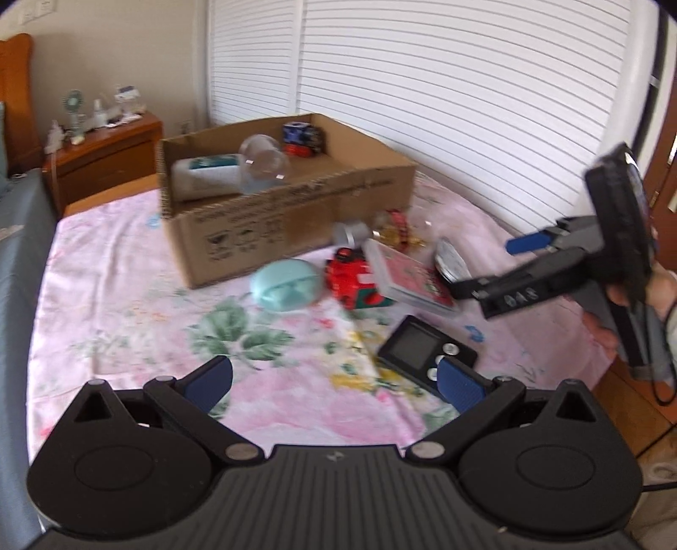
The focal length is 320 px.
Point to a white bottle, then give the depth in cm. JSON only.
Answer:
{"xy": [207, 176], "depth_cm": 31.4}

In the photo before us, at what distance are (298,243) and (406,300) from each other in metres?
0.119

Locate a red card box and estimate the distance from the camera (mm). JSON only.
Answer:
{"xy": [413, 279], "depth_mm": 246}

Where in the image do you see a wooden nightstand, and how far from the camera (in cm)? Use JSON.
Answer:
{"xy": [106, 157], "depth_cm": 82.1}

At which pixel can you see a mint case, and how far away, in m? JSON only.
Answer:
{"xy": [286, 286], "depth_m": 0.252}

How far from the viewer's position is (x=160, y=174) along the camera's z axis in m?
0.279

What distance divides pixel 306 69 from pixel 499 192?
0.600 m

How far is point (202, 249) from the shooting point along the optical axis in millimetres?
241

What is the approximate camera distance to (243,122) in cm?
41.2

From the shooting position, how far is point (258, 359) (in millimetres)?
223

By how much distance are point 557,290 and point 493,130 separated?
423 millimetres

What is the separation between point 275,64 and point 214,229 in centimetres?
88.5

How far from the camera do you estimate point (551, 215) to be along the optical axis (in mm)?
444

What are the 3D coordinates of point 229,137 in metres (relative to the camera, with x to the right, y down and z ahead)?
(-0.157, -0.219, 0.414)

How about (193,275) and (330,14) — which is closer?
(193,275)

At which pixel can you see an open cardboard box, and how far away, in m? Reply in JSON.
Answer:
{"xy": [296, 212], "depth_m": 0.269}

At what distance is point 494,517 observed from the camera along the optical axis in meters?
0.038

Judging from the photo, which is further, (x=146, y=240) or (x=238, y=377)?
(x=146, y=240)

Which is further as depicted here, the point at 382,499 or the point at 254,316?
the point at 254,316

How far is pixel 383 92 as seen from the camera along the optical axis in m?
0.587

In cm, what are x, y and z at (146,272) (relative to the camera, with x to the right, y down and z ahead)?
(-19.0, -1.2, 27.8)

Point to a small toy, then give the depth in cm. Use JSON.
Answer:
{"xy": [301, 138], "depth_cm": 43.3}

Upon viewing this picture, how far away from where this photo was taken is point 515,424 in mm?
80
